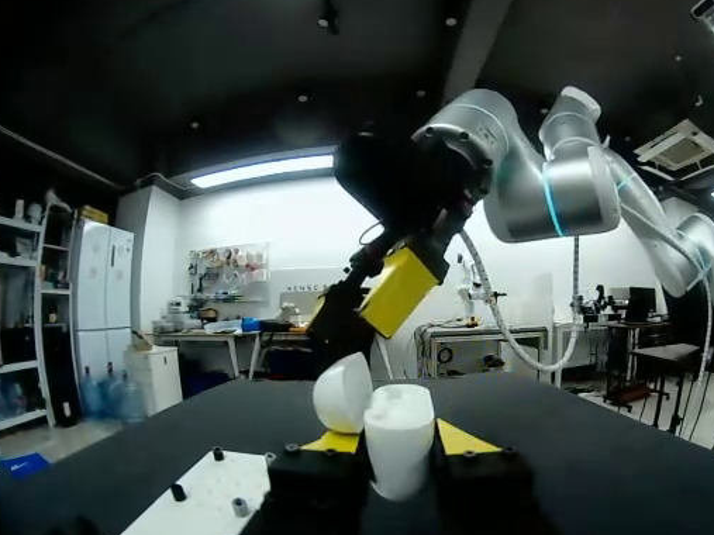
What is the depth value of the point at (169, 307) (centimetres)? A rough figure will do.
The camera is 311 centimetres from the point at (169, 307).
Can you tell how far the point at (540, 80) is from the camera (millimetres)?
Depth: 2323 millimetres.
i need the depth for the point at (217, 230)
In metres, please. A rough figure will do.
Looks like 3.47 metres.
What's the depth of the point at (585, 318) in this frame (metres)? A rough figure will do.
I'd say 2.21 metres.
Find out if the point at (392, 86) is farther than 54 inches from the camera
yep
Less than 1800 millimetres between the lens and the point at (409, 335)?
nope
